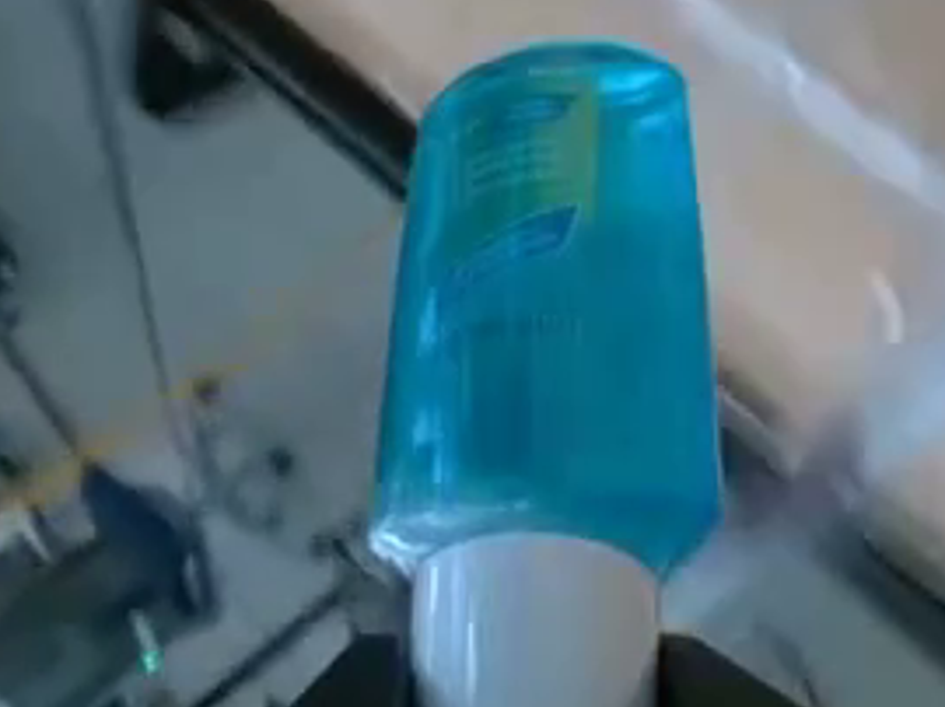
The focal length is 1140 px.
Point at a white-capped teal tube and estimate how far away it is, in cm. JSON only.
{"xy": [551, 421], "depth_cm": 10.2}
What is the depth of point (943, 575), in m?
0.325
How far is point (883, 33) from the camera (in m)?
0.240
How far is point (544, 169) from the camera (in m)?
0.114
